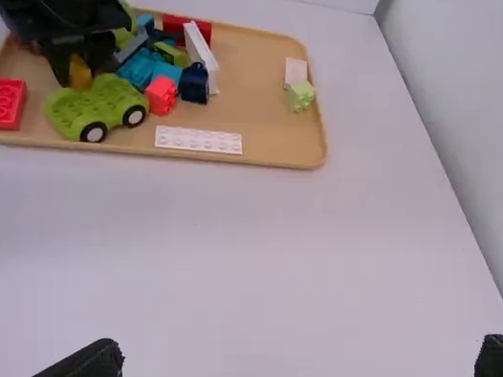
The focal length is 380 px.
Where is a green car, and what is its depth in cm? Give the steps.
Pixel: (96, 105)
Edge pixels: (54, 127), (138, 90)
Apparent span = sqrt((138 - 54)**2 + (127 - 90)**2) = 92 px
True span ~ 9.3 cm
Distance = focal length * true span / apparent span = 380 * 9.3 / 92 = 38.4 cm
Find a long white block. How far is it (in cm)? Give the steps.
Pixel: (198, 141)
Edge pixels: (155, 136), (242, 144)
Apparent span = sqrt((242 - 155)**2 + (144 - 136)**2) = 87 px
True span ~ 9.6 cm
Distance = focal length * true span / apparent span = 380 * 9.6 / 87 = 41.9 cm
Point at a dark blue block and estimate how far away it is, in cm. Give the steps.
Pixel: (194, 82)
Edge pixels: (193, 62), (193, 102)
Apparent span = 102 - 62 = 40 px
True span ~ 4.7 cm
Distance = focal length * true span / apparent span = 380 * 4.7 / 40 = 44.6 cm
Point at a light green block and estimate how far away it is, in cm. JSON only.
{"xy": [300, 96], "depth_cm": 49.3}
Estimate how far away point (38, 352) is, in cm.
28.6
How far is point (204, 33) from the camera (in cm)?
51.3
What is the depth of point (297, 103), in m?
0.501
